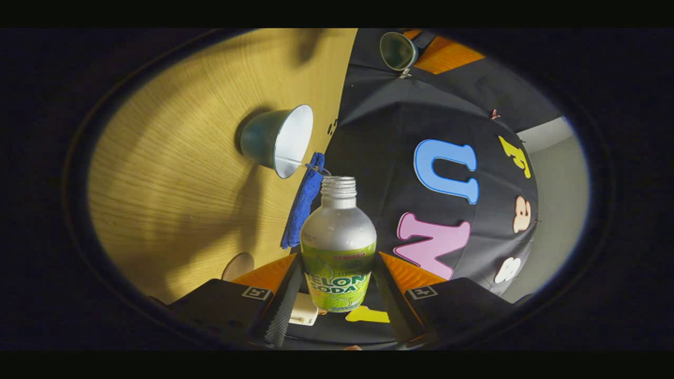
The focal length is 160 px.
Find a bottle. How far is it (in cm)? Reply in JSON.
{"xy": [338, 237], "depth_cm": 11.0}
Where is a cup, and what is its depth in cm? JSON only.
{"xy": [265, 130], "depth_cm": 11.0}
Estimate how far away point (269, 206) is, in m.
0.278
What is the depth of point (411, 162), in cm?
58.7
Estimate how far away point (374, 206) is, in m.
0.570
